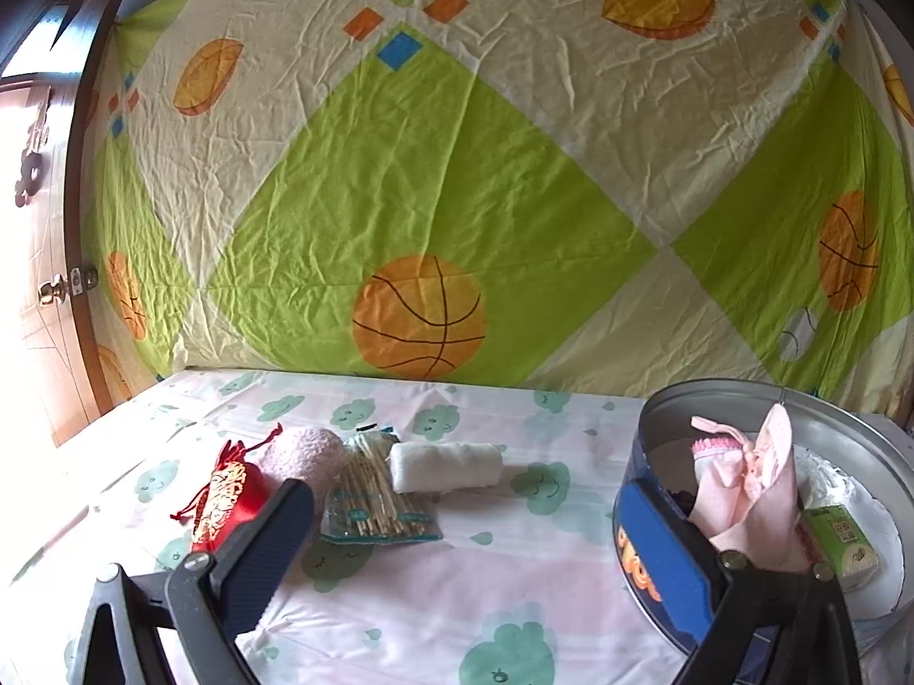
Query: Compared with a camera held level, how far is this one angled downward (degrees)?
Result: 18
